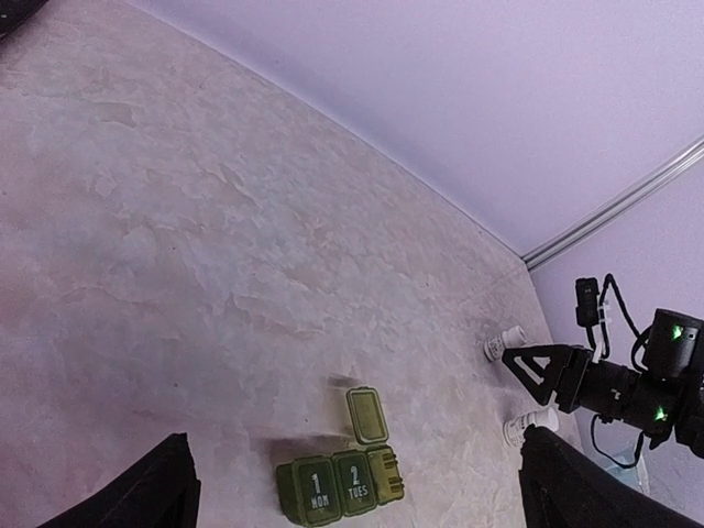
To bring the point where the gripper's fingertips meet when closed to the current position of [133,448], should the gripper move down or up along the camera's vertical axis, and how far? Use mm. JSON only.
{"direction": "down", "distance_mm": 42}

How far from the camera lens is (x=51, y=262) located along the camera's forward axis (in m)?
0.173

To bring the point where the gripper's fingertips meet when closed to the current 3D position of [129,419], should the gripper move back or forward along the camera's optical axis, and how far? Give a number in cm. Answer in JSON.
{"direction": "forward", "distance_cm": 7.2}

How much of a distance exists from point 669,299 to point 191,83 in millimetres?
852

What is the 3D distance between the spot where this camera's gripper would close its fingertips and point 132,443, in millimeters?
137

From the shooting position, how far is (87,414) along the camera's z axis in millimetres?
152

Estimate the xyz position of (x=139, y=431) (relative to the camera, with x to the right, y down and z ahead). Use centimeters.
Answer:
(-11.0, 8.6, 16.7)

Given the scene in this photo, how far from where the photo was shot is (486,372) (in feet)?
1.446

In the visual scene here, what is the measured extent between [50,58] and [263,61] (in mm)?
284

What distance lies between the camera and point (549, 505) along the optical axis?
77mm

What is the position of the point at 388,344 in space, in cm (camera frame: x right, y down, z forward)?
(3.2, 7.1, 34.1)

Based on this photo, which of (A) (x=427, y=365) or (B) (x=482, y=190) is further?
(B) (x=482, y=190)

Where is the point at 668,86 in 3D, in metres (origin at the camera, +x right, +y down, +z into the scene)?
(0.568, -0.322, 0.485)

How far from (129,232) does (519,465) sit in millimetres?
457

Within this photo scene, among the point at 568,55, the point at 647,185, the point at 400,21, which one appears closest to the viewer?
the point at 400,21

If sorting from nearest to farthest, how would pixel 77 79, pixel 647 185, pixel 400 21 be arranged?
pixel 77 79
pixel 400 21
pixel 647 185

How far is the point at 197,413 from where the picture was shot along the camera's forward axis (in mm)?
195

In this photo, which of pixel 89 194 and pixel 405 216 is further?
pixel 405 216

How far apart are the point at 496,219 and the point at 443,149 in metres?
0.225

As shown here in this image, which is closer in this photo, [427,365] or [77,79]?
[77,79]

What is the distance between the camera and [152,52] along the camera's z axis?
317mm

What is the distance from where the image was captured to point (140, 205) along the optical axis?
0.236 meters

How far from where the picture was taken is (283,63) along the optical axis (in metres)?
0.460

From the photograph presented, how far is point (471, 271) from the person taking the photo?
0.557 metres

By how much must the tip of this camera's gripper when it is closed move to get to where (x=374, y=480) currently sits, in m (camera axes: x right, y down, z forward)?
(0.012, 0.088, 0.130)

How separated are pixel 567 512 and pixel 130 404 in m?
0.196

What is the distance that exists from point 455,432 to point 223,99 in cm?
40.4
